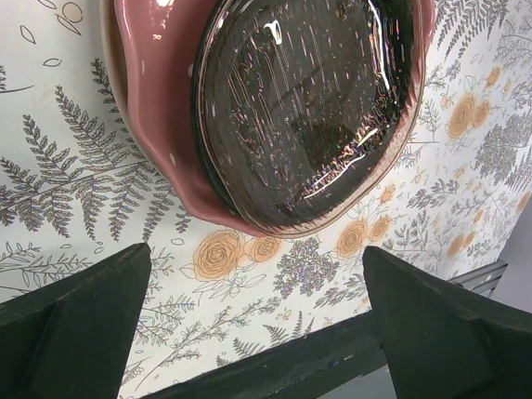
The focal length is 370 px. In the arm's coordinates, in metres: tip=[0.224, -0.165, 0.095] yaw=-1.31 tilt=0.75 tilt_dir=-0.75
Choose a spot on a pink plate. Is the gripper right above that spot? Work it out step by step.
Pink plate: pixel (155, 85)
Where the gripper would land: (199, 209)
Error right in the image ≈ -0.012 m
Error up in the image ≈ 0.059 m
Image right, in the arm's axes = (cos(yaw), sin(yaw)) = (cos(-1.31), sin(-1.31)) = (0.258, -0.966)
Image up, in the arm's axes = (-sin(yaw), cos(yaw)) = (0.966, 0.258)
Move = error right · image right + error up · image up = -0.012 · (0.258, -0.966) + 0.059 · (0.966, 0.258) = (0.054, 0.027) m
Target = tip + move = (0.224, -0.165) + (0.054, 0.027) = (0.278, -0.138) m
Length of the move = √(0.054² + 0.027²) = 0.060 m
Lined up (within 0.02 m)? 0.060 ≥ 0.02, so no
